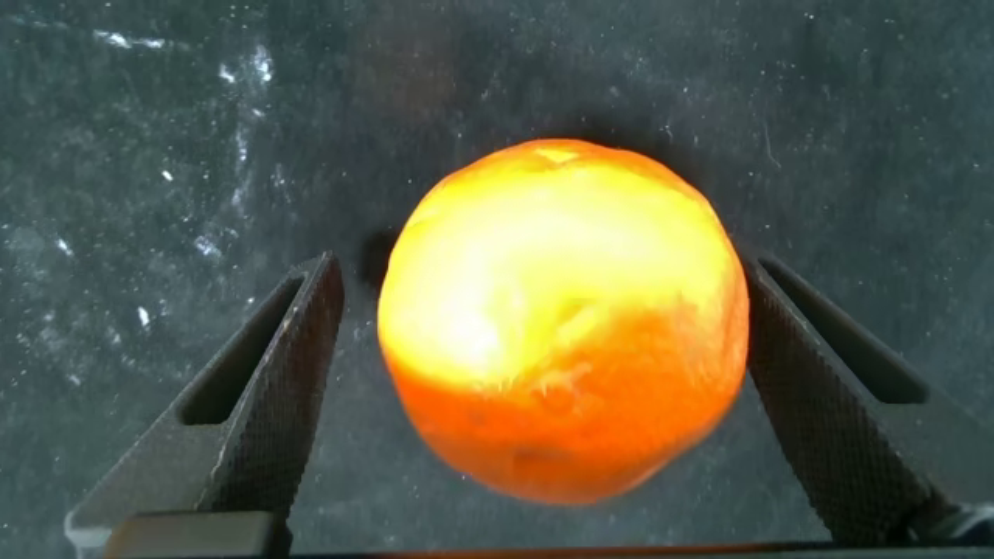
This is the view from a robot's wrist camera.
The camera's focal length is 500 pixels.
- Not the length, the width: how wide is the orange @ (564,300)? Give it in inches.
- approximately 2.4 inches
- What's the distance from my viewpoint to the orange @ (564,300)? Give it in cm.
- approximately 7.0 centimeters
